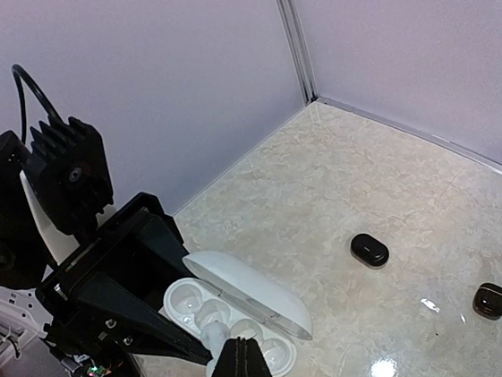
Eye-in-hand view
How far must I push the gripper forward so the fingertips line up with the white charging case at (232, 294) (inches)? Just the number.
1.3
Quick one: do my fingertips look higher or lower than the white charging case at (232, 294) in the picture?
lower
